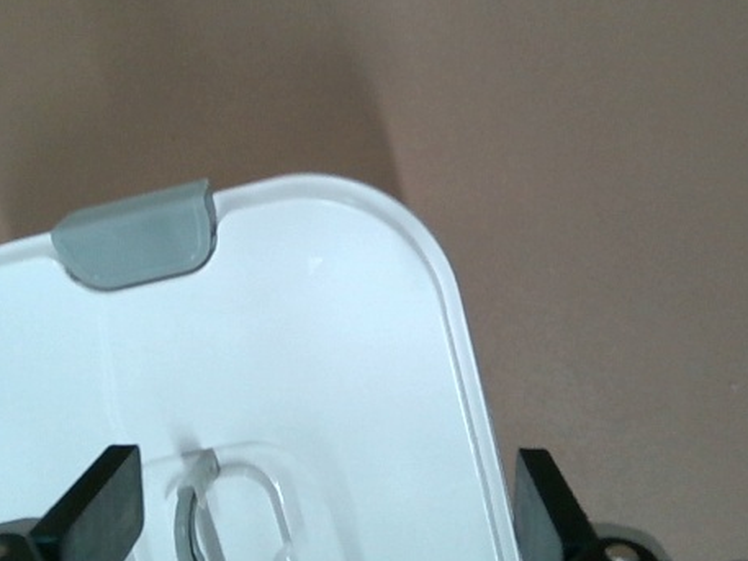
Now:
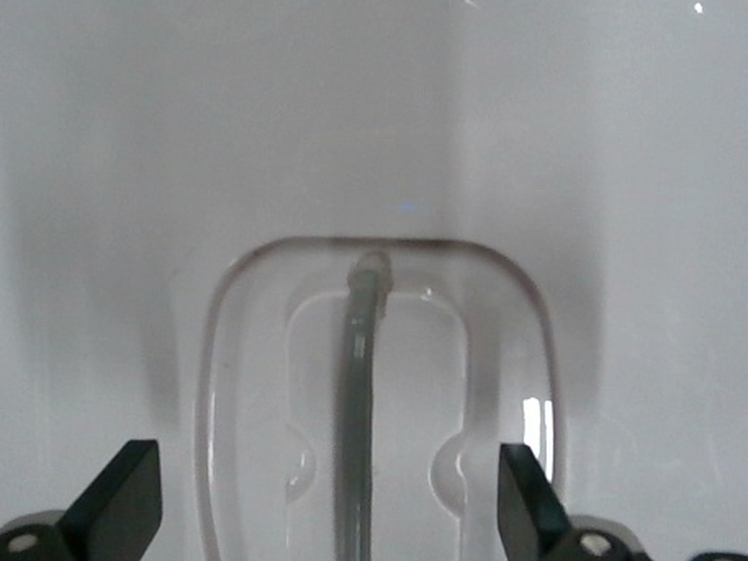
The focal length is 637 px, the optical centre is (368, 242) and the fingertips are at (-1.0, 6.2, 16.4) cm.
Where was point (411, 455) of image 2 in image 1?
out of view
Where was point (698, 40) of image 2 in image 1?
[349, 301]
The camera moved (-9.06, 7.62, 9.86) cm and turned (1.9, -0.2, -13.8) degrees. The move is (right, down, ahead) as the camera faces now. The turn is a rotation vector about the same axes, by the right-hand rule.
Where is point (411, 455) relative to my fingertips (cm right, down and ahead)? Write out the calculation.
Same point in image 1: out of view, so can't triangulate
Estimated depth ≈ 17.0 cm
Right of the camera = (x − centre x) × depth ÷ focal length = (411 − 368) × 17.0 ÷ 637 = 1.1 cm
Down from the camera = (y − centre y) × depth ÷ focal length = (455 − 242) × 17.0 ÷ 637 = 5.7 cm
Offset = (right, down, depth) − fingertips = (1.1, 5.7, 17.0) − (-1.0, 6.2, 16.4) = (2.1, -0.5, 0.6) cm
Between the fingers? maybe
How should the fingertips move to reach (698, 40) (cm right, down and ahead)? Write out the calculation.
Same point in image 1: (349, 301)
Lens distortion: small
Corrected for the turn = (349, 301) rotated by (-1.9, 0.2, 13.8) degrees = (335, 316)
Shift in x = 335 − 698 = -363 px
Pixels from centre = 335 − 368 = -33 px
Depth = (focal length × move right − pixels from centre × move ahead) ÷ shift = (637 × (-9.06) − (-33) × 9.86) ÷ (-363) = (-5771.22 − (-325.38)) ÷ (-363) = -5445.84 ÷ (-363) = 15.0 cm
Right of the camera = (x − centre x) × depth ÷ focal length = (698 − 368) × 15.0 ÷ 637 = 7.8 cm
Down from the camera = (y − centre y) × depth ÷ focal length = (40 − 242) × 15.0 ÷ 637 = -4.8 cm
Offset = (right, down, depth) − fingertips = (7.8, -4.8, 15.0) − (-1.0, 6.2, 16.4) = (8.8, -11.0, -1.4) cm
Between the fingers? no
